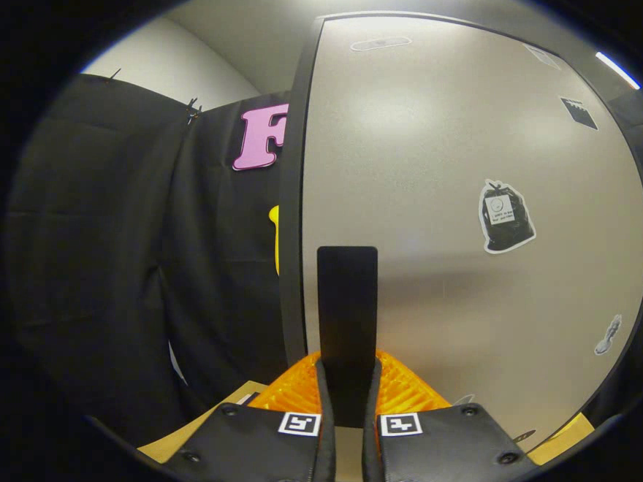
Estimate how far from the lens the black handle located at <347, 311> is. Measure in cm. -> 11.1
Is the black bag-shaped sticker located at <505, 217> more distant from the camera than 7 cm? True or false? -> True
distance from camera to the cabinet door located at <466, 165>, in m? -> 0.136
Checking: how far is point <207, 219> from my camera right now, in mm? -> 800
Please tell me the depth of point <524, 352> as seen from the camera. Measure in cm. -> 11.5
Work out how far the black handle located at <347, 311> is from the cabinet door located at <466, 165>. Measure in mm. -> 140
